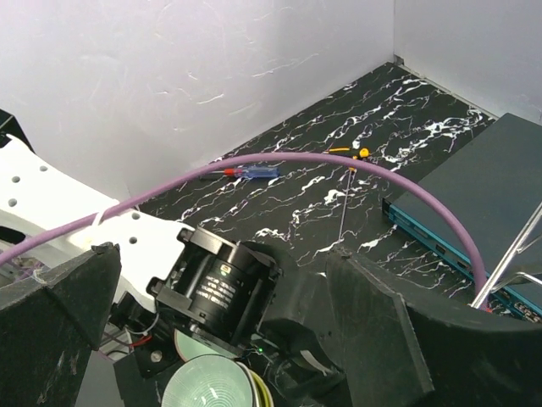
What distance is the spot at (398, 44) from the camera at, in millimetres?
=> That's 909 mm.
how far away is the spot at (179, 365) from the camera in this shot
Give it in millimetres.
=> Close to 571 mm.
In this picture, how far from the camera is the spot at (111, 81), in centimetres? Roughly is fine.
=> The spot at (111, 81) sits about 63 cm away.
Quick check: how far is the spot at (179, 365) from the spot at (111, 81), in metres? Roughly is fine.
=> approx 0.50 m
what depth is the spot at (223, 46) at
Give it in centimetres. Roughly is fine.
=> Approximately 70 cm.
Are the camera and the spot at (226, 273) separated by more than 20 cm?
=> Yep
